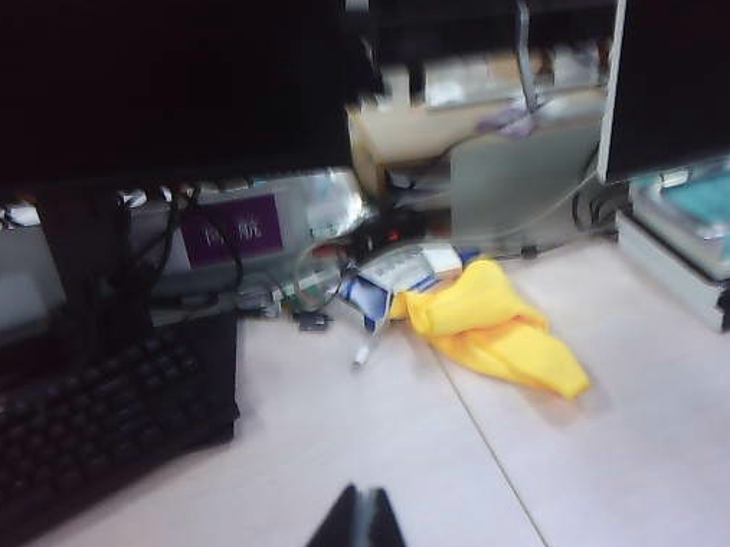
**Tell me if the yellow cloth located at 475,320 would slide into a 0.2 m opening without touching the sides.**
yes

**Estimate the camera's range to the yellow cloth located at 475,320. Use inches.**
28.7 in

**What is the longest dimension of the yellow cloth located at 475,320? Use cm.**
20.1 cm

